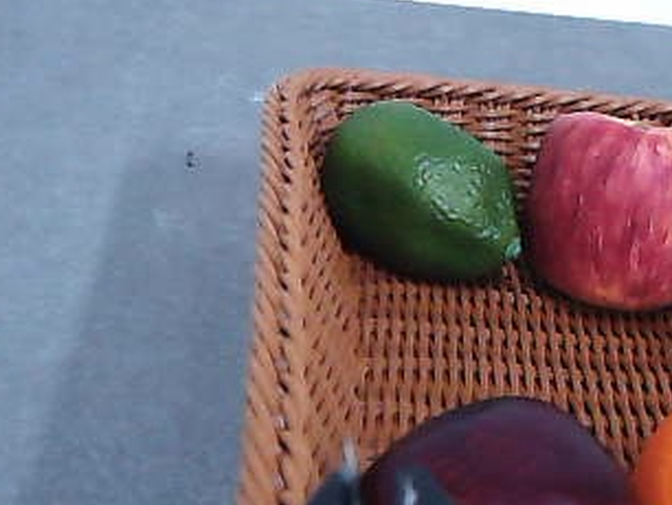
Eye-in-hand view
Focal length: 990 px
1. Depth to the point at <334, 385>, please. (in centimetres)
Around 28.5 cm.
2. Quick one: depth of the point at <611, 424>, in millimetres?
Around 316 mm.
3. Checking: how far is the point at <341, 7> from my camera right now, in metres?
0.689 m or so.
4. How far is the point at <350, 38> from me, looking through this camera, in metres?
The camera is 0.636 m from the point at <350, 38>.
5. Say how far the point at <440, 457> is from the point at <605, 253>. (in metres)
Straight line: 0.153 m.
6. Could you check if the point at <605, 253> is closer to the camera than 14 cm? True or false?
false
